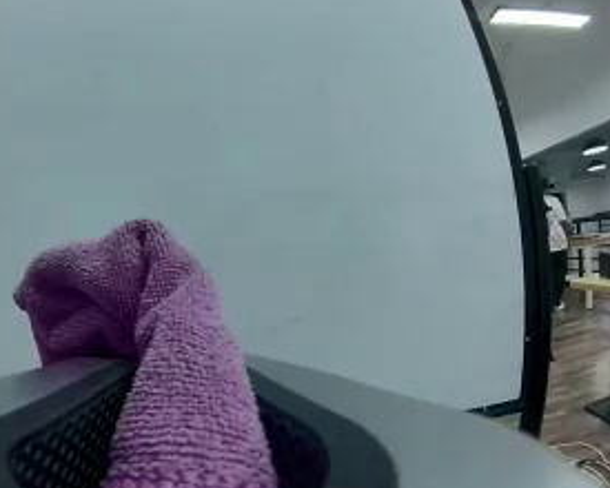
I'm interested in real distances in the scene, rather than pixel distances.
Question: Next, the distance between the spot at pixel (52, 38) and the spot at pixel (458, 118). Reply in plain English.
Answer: It's about 65.6 centimetres.

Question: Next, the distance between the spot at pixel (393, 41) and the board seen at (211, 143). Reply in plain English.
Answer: It's about 29.8 centimetres.

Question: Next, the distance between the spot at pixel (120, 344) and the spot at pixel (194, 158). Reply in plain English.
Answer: It's about 36.2 centimetres.

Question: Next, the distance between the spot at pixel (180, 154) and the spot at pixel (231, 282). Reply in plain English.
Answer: It's about 18.5 centimetres.

